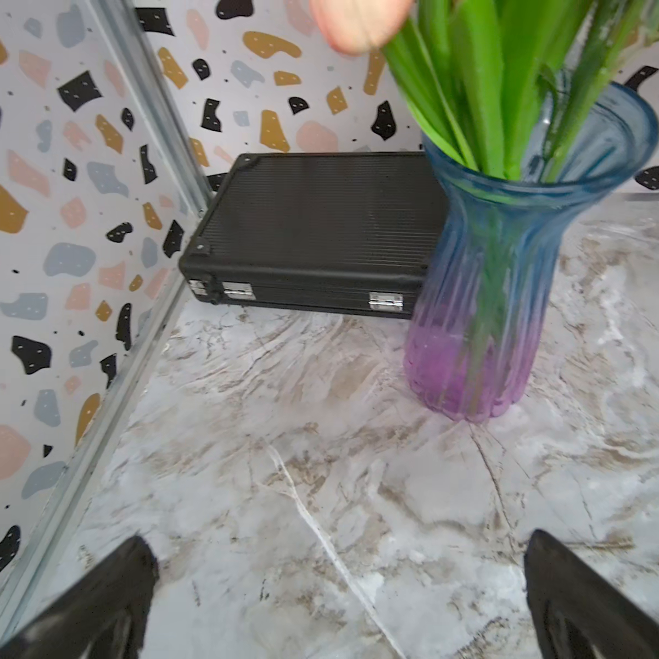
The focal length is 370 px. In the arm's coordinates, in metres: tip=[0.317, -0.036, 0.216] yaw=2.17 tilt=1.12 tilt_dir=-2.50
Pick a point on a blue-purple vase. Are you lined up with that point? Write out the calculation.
Blue-purple vase: pixel (489, 286)
Going straight down, the gripper lands at: (362, 606)
Offset right in the picture ≈ 0.084 m
Offset up in the picture ≈ 0.139 m
Picture right, in the arm's axes = (cos(yaw), sin(yaw)) = (cos(2.17), sin(2.17)) = (-0.564, 0.826)
Picture up, in the arm's axes = (-sin(yaw), cos(yaw)) = (-0.826, -0.564)
Move = offset right * picture right + offset up * picture up = 0.084 * (-0.564, 0.826) + 0.139 * (-0.826, -0.564) = (-0.162, -0.009) m
Goal = tip + move = (0.317, -0.036) + (-0.162, -0.009) = (0.155, -0.045) m
Distance to move = sqrt((-0.162)^2 + (-0.009)^2) = 0.162 m
Lined up (within 0.02 m)? 0.162 >= 0.02, so no
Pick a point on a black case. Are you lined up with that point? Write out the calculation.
Black case: pixel (314, 228)
Going straight down, the gripper lands at: (362, 606)
Offset right in the picture ≈ -0.037 m
Offset up in the picture ≈ 0.307 m
Picture right, in the arm's axes = (cos(yaw), sin(yaw)) = (cos(2.17), sin(2.17)) = (-0.564, 0.826)
Picture up, in the arm's axes = (-sin(yaw), cos(yaw)) = (-0.826, -0.564)
Move = offset right * picture right + offset up * picture up = -0.037 * (-0.564, 0.826) + 0.307 * (-0.826, -0.564) = (-0.233, -0.204) m
Goal = tip + move = (0.317, -0.036) + (-0.233, -0.204) = (0.084, -0.240) m
Distance to move = sqrt((-0.233)^2 + (-0.204)^2) = 0.310 m
Lined up (within 0.02 m)? 0.310 >= 0.02, so no
